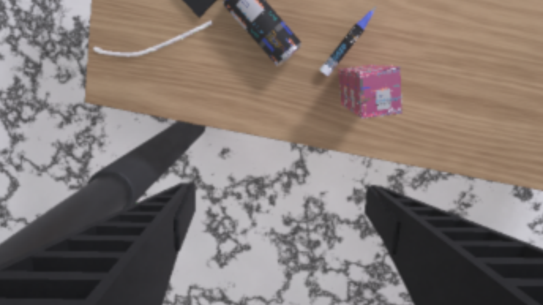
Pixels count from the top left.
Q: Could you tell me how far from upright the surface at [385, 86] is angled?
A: 90°
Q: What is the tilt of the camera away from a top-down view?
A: 14°
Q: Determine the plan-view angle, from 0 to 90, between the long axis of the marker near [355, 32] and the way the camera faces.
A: 35°
